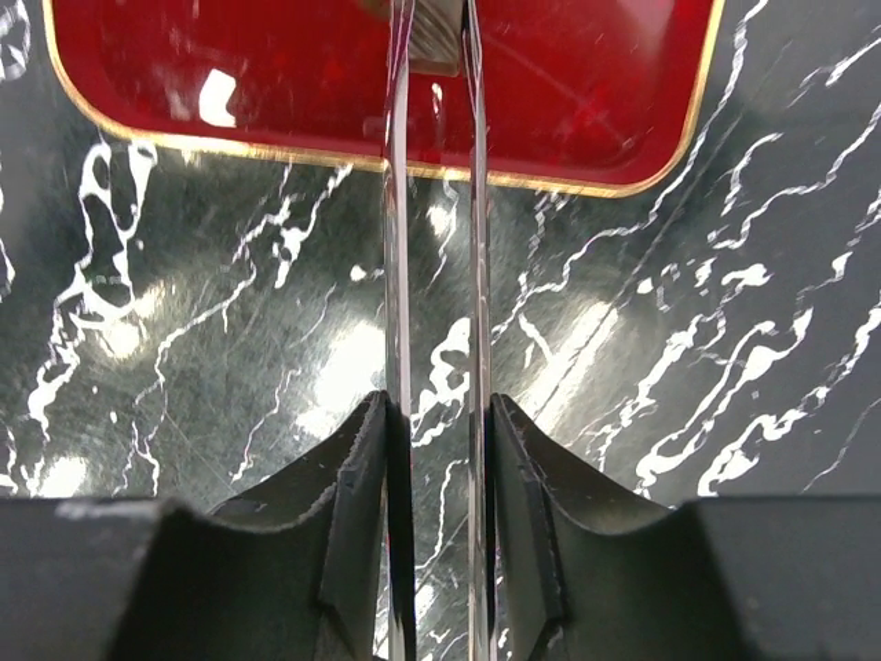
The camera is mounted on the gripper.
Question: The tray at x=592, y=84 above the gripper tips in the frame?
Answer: yes

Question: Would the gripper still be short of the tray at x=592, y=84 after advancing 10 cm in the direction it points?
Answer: yes

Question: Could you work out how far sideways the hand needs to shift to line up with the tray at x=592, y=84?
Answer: 2.5 in right

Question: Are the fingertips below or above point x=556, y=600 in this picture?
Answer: above

